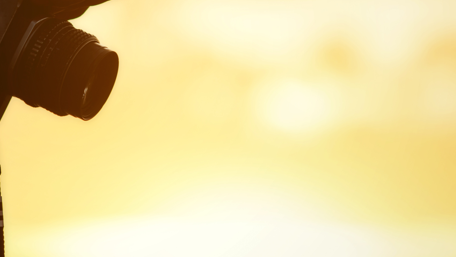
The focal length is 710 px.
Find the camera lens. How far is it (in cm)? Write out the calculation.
Location: (64, 70)
Edges: (20, 53), (112, 88)
Size in pixels = sqrt((112 - 20)^2 + (88 - 53)^2) = 98 px
Actual size: about 6.5 cm
Distance = focal length * actual size / size in pixels = 710 * 6.5 / 98 = 47.1 cm
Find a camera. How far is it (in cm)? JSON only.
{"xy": [21, 51], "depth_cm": 45.9}
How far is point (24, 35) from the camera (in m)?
0.461
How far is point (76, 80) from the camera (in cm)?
46.7
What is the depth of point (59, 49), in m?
0.461
